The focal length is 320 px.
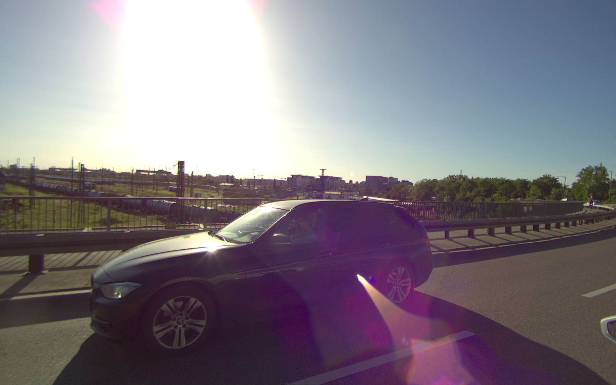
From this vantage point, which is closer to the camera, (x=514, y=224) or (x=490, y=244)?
(x=490, y=244)

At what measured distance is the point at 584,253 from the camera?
27.8ft

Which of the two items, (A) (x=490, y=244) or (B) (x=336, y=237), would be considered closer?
(B) (x=336, y=237)

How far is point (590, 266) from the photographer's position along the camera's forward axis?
6.97m

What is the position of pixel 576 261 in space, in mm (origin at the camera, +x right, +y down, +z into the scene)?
(6279, 1526, 7458)

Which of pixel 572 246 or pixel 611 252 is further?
pixel 572 246

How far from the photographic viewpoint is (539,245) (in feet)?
32.7

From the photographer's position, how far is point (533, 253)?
8.45m

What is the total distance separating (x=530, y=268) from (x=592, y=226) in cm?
1461

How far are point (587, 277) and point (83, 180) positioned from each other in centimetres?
6726

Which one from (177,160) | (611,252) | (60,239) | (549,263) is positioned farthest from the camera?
(177,160)

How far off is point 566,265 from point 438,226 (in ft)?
14.3

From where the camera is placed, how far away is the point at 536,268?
261 inches

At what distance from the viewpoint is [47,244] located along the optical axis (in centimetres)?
509

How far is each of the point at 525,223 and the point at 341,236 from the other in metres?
15.6

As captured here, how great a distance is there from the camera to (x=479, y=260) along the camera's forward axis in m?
7.20

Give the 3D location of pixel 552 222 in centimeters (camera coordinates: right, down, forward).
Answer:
(1216, 135, 1584)

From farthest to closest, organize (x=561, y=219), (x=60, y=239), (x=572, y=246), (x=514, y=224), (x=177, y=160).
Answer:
(x=177, y=160) > (x=561, y=219) > (x=514, y=224) > (x=572, y=246) > (x=60, y=239)

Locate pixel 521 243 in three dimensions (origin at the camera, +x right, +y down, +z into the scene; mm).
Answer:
(6876, 1529, 10280)

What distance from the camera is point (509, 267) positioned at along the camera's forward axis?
6.76 meters

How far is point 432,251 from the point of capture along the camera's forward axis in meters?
4.73

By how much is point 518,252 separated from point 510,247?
0.85m

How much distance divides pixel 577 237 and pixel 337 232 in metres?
13.0
